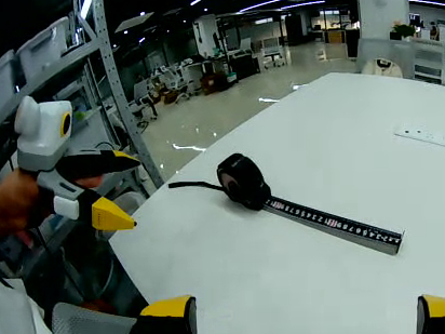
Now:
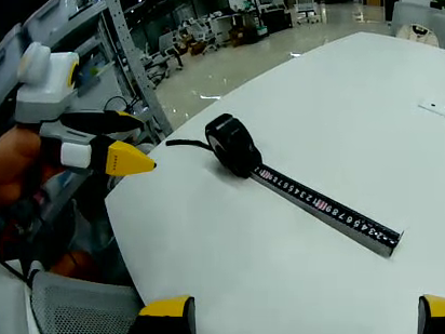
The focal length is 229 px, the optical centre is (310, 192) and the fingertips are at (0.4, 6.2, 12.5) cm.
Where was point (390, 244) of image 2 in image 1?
[395, 243]
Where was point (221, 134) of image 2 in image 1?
[236, 171]
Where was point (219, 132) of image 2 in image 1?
[234, 169]
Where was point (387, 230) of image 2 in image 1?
[391, 233]
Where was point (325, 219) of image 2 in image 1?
[337, 234]
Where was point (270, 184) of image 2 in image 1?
[282, 212]
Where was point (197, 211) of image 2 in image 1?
[214, 242]
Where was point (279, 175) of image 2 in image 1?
[290, 204]
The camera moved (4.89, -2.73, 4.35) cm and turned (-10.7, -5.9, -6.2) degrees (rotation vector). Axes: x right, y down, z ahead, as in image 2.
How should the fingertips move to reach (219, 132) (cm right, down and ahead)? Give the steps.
Match in image 1: (234, 169)
Lens distortion: too large to triangulate
Depth by eye ≈ 29.3 cm
Right of the camera ≈ -12.6 cm
Down from the camera ≈ -8.3 cm
From the fingertips = (right, down, depth) - fingertips = (-12.6, -8.3, 29.3) - (0.4, 6.2, 12.5) = (-13.0, -14.5, 16.8) cm
Between the fingers? no
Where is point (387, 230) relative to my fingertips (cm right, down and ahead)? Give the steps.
Match in image 1: (391, 233)
Lens distortion: small
Without the rotation = (391, 233) rotated by (10.7, 5.9, 6.2) degrees = (414, 201)
Shift in y = 201 - 230 = -29 px
Pixels from centre = 201 - 192 = 9 px
Depth = (focal length · move down - pixels from centre · move ahead) / shift = (229 · (-2.73) - 9 · 4.35) / (-29) = (-625.17 - 39.15) / (-29) = -664.32 / (-29) = 22.9 cm
Right of the camera ≈ 8.1 cm
Down from the camera ≈ 4.0 cm
From the fingertips = (right, down, depth) - fingertips = (8.1, 4.0, 22.9) - (0.4, 6.2, 12.5) = (7.7, -2.2, 10.4) cm
Between the fingers? no
